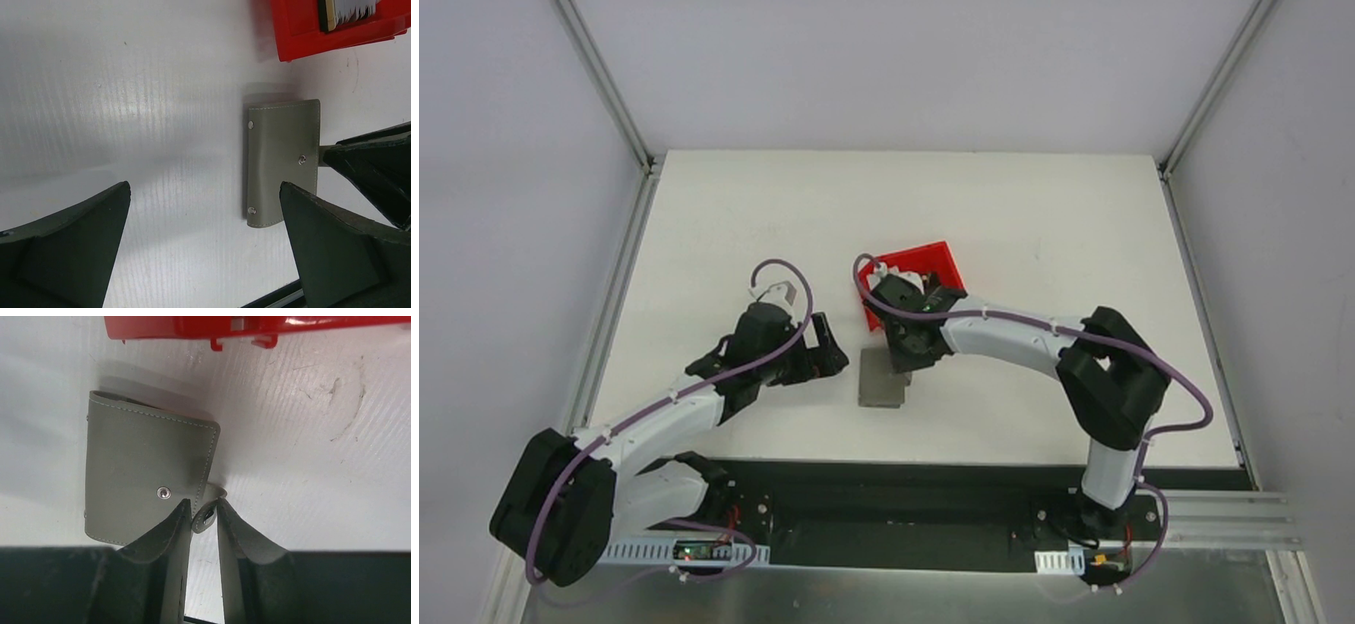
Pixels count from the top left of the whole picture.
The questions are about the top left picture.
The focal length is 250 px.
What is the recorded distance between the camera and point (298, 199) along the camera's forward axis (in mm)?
121

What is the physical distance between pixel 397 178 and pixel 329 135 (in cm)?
9.6

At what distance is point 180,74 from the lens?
6.68 inches

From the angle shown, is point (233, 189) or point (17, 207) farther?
point (233, 189)

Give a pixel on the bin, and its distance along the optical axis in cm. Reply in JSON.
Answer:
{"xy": [302, 35], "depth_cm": 16.3}

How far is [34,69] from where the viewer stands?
0.132 metres

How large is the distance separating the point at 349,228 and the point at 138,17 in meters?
0.155

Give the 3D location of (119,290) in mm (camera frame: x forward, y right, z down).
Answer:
(180, -63, 95)

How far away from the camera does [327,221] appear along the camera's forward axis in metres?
0.091

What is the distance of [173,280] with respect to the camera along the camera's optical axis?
7.89 inches

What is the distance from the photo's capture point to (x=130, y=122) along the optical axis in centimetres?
16.0

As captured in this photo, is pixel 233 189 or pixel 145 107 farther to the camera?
pixel 233 189

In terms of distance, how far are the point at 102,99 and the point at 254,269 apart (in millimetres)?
202

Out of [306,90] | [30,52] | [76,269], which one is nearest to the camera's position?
[76,269]

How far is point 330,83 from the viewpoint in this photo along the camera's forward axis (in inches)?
9.56

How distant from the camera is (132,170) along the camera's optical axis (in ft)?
0.547

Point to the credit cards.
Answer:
(350,9)

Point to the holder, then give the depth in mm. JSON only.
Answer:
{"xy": [282, 164], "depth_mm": 210}

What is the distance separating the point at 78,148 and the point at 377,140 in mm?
205

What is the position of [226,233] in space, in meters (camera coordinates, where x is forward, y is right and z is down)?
(0.217, 0.016, 0.065)
